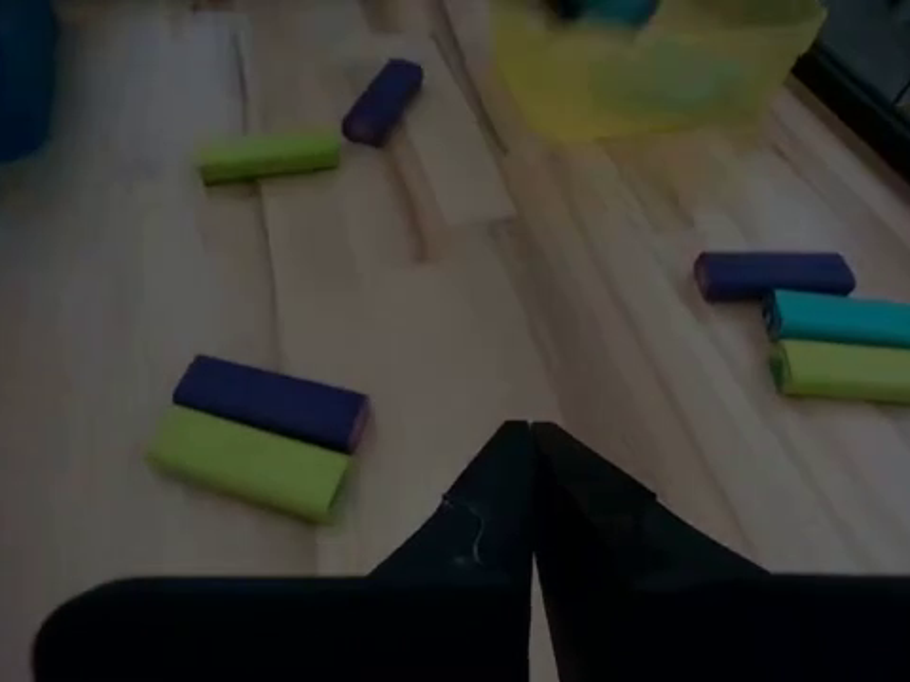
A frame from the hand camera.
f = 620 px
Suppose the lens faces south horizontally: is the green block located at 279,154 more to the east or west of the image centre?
East

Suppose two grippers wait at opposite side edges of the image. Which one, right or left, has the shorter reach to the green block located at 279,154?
Left

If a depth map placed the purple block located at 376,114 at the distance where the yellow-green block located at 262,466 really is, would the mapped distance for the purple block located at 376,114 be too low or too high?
Too low

